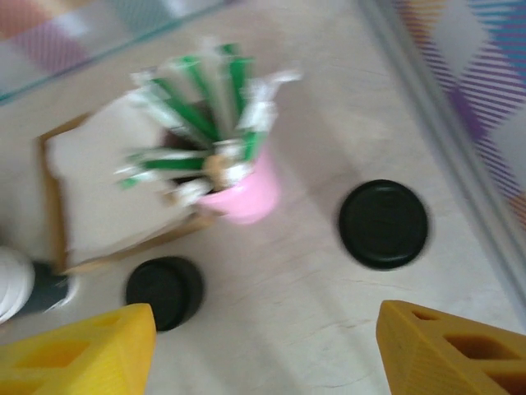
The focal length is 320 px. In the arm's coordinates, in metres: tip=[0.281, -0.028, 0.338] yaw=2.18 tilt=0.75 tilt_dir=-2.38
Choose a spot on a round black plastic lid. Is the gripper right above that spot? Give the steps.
Round black plastic lid: at (382, 221)
Going straight down, the gripper lands at: (299, 297)
Error right in the image ≈ 0.084 m
Error up in the image ≈ 0.070 m
Image right, in the arm's axes = (cos(yaw), sin(yaw)) = (cos(2.18), sin(2.18)) = (-0.572, 0.820)
Image up, in the arm's axes = (-sin(yaw), cos(yaw)) = (-0.820, -0.572)
Move = error right × image right + error up × image up = 0.084 × (-0.572, 0.820) + 0.070 × (-0.820, -0.572) = (-0.105, 0.029) m
Goal = tip + move = (0.281, -0.028) + (-0.105, 0.029) = (0.176, 0.001) m
Length of the move = √((-0.105)² + 0.029²) = 0.109 m
Lined up (within 0.02 m)? 0.109 ≥ 0.02, so no
